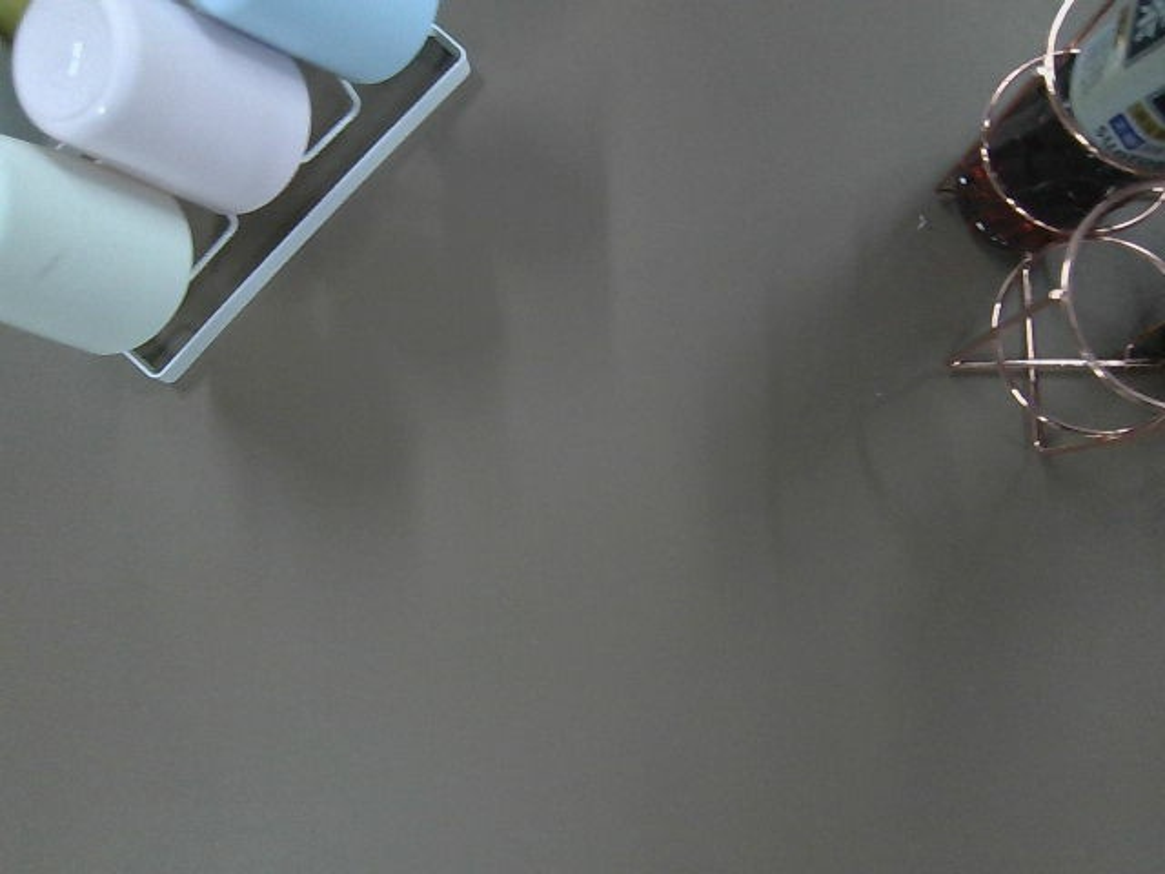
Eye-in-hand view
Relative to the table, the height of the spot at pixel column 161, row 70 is 145 millimeters.
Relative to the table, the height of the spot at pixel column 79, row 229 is 135 millimeters.
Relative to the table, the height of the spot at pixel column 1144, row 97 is 143 millimeters.
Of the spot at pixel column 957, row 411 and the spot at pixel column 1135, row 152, the spot at pixel column 957, row 411 is lower.
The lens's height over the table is 412 millimeters.
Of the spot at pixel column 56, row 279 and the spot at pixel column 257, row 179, the spot at pixel column 56, row 279 is higher.
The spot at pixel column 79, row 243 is 133 millimeters above the table.
